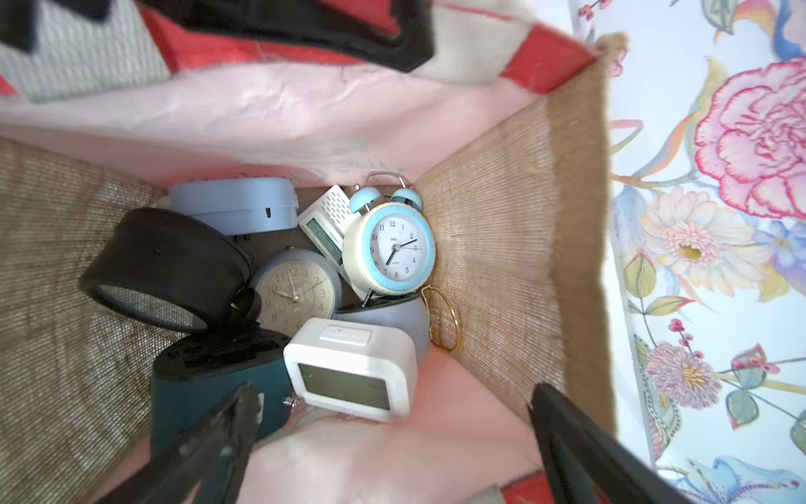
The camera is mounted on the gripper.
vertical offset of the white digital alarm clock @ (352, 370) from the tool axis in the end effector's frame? 4.9 cm down
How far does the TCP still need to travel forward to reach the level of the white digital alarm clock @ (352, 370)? 5.4 cm
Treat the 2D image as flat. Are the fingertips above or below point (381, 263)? below
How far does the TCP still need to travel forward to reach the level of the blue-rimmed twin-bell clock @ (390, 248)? 17.1 cm
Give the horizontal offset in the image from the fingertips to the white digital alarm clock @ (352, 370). 2.5 cm left
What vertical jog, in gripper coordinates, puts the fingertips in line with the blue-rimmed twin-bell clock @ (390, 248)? 3.5 cm down
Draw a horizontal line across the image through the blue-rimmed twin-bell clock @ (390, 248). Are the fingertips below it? yes
